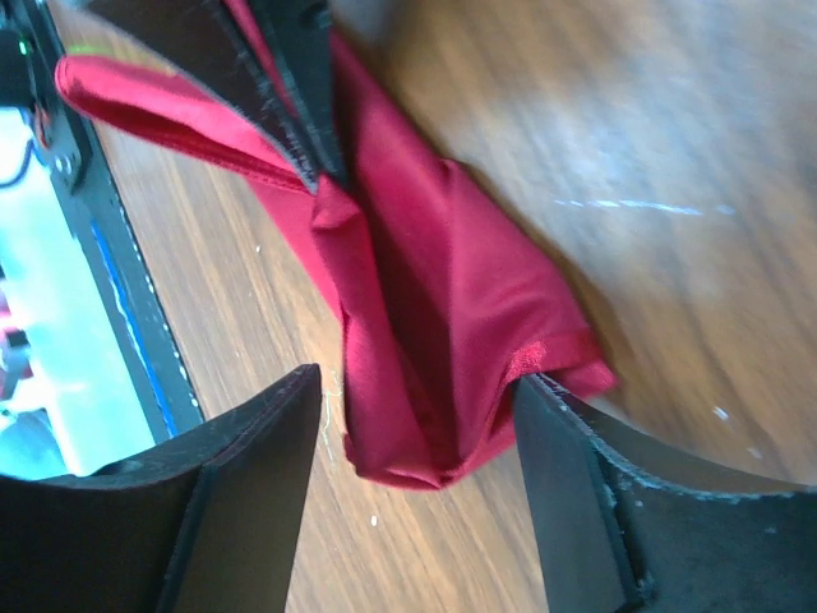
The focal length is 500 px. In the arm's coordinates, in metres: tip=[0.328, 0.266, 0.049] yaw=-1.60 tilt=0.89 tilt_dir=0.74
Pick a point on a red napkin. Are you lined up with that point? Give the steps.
Red napkin: at (452, 309)
Where the gripper would land, going straight down: (448, 359)
Gap right in the picture ≈ 0.000 m
Gap up in the picture ≈ 0.016 m
Picture right, in the arm's axes = (cos(yaw), sin(yaw)) = (cos(-1.60), sin(-1.60)) = (-0.029, -1.000)
Picture up, in the arm's axes = (-sin(yaw), cos(yaw)) = (1.000, -0.029)
Move = gap right × picture right + gap up × picture up = 0.000 × (-0.029, -1.000) + 0.016 × (1.000, -0.029) = (0.016, 0.000) m
Target = tip + move = (0.328, 0.266) + (0.016, 0.000) = (0.344, 0.266) m
Length of the move = √(0.016² + 0.000²) = 0.016 m
Lined up (within 0.02 m)? 0.016 < 0.02, so yes
